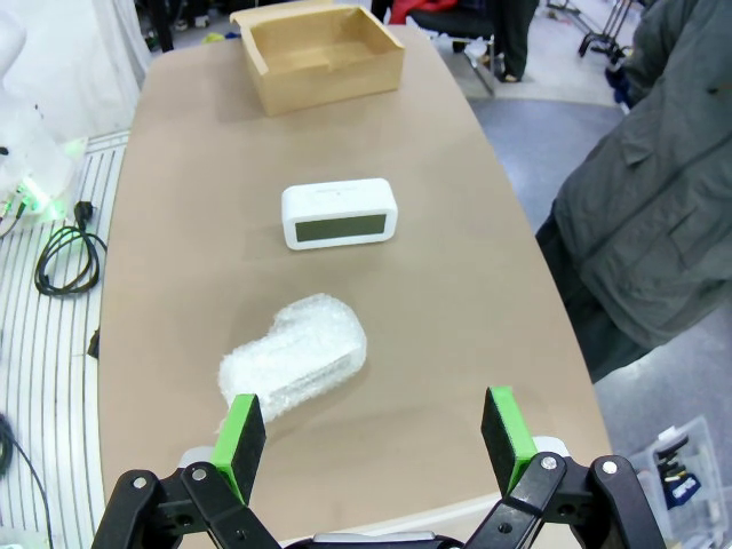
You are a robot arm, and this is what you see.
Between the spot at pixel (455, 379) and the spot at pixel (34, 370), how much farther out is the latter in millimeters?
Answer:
82 millimetres.
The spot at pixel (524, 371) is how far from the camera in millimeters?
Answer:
468 millimetres.
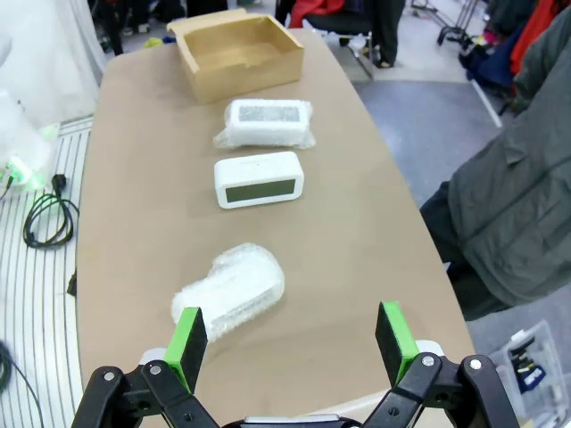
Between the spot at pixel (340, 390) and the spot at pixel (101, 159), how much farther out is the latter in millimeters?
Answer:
159 millimetres.
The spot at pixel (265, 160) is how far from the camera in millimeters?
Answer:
492 millimetres.
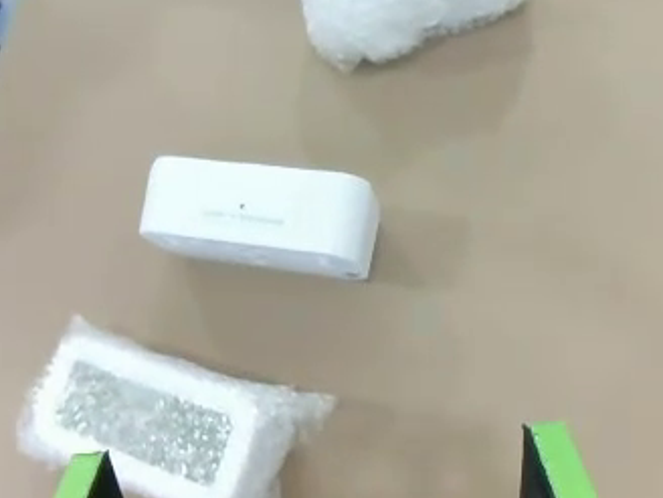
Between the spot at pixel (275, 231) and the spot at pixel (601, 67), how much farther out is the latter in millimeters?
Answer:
68 millimetres.
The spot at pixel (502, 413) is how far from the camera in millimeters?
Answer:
420 millimetres.
